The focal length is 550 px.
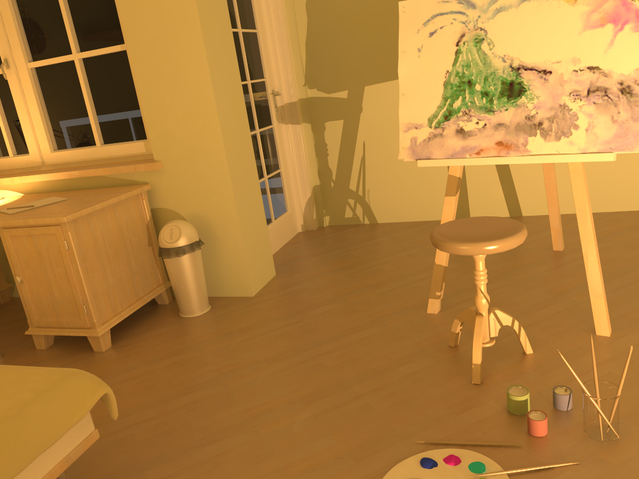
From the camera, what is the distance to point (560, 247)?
3.20 metres

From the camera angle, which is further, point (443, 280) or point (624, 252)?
point (624, 252)

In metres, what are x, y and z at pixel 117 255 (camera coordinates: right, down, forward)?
(-1.08, 0.08, 2.95)

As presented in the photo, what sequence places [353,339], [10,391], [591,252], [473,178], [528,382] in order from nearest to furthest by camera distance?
1. [10,391]
2. [528,382]
3. [591,252]
4. [353,339]
5. [473,178]

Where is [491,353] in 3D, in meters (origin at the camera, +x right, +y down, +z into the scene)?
(0.70, 0.46, 2.26)

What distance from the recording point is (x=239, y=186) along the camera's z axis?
3131 millimetres

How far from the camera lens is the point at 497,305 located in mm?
2666

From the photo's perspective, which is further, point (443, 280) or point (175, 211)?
point (175, 211)

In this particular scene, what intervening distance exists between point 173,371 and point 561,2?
2233 millimetres

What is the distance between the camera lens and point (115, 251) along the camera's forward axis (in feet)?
9.65

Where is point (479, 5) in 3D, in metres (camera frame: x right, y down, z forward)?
(0.67, -0.98, 2.32)

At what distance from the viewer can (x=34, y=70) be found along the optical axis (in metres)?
3.40

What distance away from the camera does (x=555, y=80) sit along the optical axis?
2.19 meters

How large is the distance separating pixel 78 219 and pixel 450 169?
5.90 feet

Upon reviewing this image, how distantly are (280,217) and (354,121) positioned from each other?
902 mm

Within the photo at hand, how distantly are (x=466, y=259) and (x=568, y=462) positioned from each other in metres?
1.78

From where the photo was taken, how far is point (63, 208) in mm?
2801

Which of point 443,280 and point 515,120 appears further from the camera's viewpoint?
point 443,280

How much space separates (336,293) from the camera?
3097mm

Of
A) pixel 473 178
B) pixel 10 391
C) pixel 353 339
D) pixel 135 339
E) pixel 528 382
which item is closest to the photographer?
pixel 10 391

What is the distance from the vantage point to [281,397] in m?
2.17

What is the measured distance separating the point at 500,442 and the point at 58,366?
2096mm

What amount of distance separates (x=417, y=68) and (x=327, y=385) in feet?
4.75
